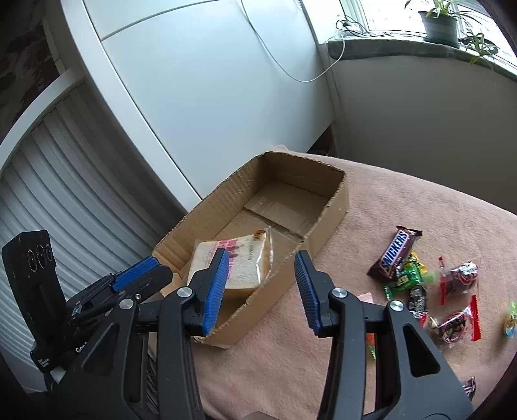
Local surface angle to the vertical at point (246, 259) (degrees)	86
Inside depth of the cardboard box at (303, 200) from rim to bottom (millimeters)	61
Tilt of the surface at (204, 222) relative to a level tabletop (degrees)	80
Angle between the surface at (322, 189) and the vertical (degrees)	6
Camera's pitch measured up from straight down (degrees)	47
